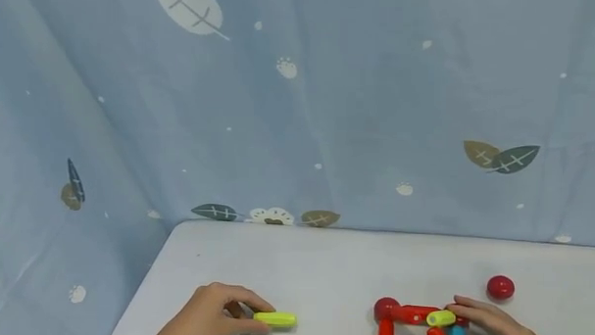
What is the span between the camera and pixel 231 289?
21.28 inches

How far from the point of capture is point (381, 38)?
442 mm

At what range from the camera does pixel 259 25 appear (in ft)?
1.570

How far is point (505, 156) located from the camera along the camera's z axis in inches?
20.26

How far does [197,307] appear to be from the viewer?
50.3 centimetres

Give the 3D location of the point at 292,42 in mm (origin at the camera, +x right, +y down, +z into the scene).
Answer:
(-4, -143, 480)

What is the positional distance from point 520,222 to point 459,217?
84 mm

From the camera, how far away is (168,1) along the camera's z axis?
49.0cm

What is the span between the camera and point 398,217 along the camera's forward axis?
2.102 ft

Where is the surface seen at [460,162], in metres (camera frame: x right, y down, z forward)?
(0.199, -0.007, 0.534)

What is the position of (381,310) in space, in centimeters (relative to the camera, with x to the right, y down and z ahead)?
(10.4, 19.7, 54.4)

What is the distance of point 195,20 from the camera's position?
19.57 inches

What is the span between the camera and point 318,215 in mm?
679
